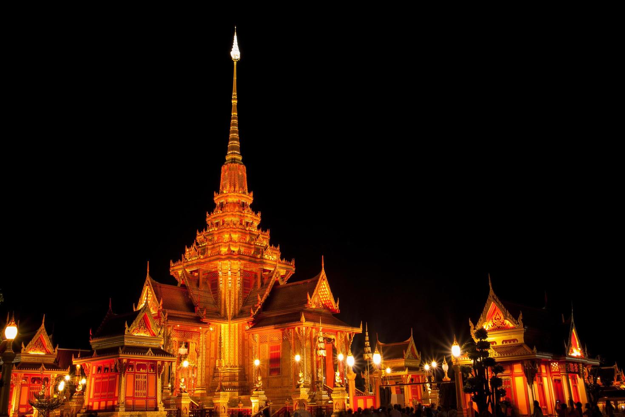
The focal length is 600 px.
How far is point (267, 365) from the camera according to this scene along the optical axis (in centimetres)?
3750

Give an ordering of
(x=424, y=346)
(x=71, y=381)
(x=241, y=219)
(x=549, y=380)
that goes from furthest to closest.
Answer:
(x=424, y=346)
(x=241, y=219)
(x=71, y=381)
(x=549, y=380)

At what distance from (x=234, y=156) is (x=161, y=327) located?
18.2 metres

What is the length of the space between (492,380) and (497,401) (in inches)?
43.1

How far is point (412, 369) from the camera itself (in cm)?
4422

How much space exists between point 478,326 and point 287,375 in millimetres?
12553

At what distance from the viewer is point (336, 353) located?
38.7 metres

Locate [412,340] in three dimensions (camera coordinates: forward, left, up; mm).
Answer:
(45312, -7530, -9896)

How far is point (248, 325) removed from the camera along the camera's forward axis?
39.2 metres

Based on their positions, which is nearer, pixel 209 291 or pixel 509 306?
pixel 509 306

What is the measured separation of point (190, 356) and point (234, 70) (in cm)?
2475

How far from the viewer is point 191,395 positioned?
3622 centimetres

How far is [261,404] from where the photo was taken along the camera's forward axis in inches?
1174

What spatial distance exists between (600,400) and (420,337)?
2608 cm

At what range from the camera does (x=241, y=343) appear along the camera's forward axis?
3909 cm

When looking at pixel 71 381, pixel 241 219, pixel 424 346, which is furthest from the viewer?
pixel 424 346

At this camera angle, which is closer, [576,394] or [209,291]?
[576,394]

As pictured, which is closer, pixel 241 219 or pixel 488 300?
pixel 488 300

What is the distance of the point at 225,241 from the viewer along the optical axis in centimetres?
4209

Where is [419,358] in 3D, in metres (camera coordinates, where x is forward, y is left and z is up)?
(45.56, -8.12, -11.30)

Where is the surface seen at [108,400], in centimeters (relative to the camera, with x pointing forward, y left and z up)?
(2850, 966, -908)

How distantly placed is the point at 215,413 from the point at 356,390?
10.4 m

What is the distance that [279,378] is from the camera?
36.3m
